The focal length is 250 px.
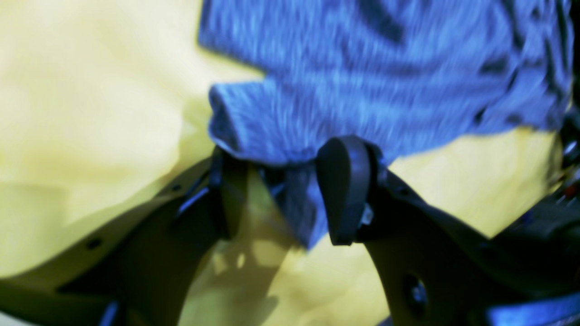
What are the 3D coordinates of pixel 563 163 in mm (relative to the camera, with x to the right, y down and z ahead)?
(474, -4, 426)

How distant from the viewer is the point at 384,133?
0.166 m

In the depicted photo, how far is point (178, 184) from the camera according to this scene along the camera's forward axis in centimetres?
8.4

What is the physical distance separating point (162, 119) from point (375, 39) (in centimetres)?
13.1

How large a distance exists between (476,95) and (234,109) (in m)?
0.236

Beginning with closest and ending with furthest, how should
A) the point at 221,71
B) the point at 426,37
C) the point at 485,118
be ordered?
1. the point at 221,71
2. the point at 426,37
3. the point at 485,118

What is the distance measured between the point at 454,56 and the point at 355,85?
11.2 centimetres

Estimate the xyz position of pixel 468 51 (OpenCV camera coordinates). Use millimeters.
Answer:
(150, -98, 210)

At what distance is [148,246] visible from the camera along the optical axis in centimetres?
6.2

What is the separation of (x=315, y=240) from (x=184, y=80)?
11.0 centimetres

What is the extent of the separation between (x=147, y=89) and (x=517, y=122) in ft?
1.247

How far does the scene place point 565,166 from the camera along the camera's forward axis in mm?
426

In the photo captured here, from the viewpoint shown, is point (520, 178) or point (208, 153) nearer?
point (208, 153)

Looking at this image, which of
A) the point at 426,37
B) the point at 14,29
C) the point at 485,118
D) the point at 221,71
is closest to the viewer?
the point at 14,29

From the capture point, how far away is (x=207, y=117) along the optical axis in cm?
10.8

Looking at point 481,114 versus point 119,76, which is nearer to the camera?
point 119,76

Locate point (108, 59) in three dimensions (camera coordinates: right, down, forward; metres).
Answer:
(-0.066, -0.038, 0.086)

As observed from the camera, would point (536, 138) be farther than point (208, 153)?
Yes

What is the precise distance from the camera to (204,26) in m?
0.101

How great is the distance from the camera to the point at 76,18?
8.0cm

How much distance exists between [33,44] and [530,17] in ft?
1.326

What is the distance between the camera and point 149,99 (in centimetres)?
9.5

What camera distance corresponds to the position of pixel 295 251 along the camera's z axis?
14.8 cm
